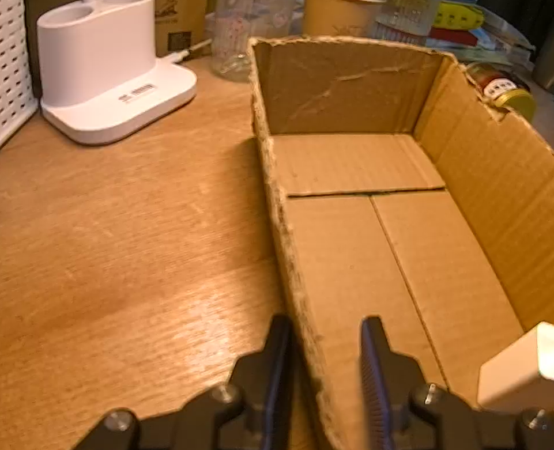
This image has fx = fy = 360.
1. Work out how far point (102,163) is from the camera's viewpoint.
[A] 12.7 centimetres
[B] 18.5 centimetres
[B] 18.5 centimetres
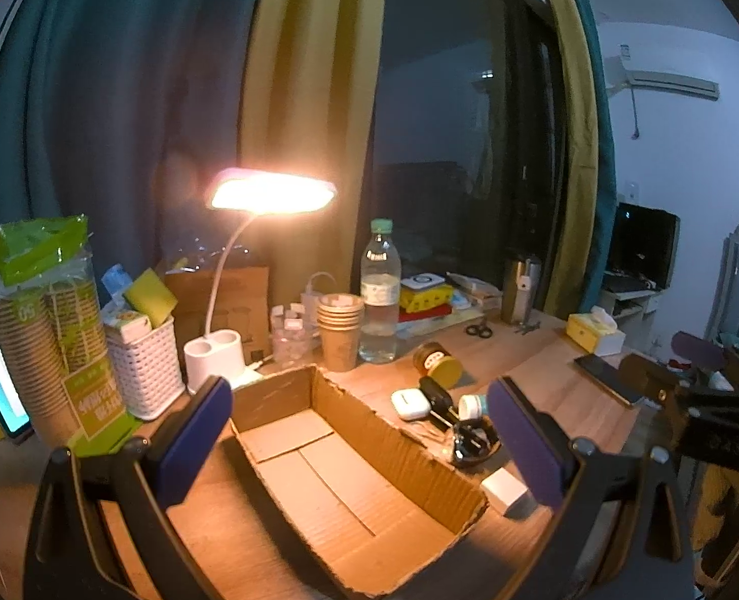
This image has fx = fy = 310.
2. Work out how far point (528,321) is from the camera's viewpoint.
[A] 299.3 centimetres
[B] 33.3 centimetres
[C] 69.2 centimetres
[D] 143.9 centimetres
[C] 69.2 centimetres
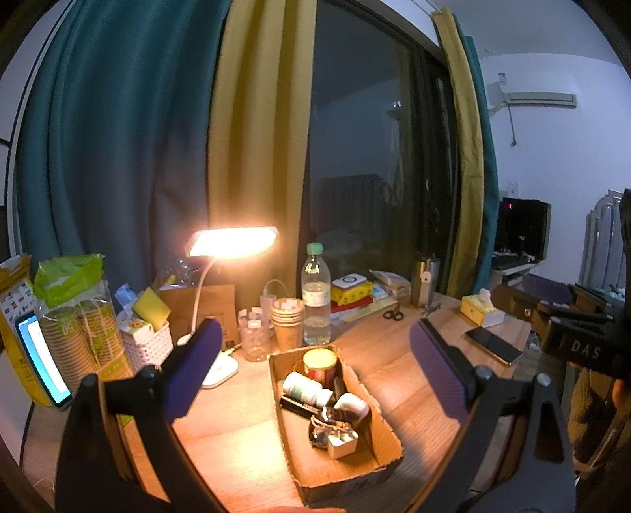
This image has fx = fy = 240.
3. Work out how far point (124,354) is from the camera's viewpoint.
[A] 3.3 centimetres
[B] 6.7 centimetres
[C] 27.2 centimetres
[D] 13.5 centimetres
[C] 27.2 centimetres
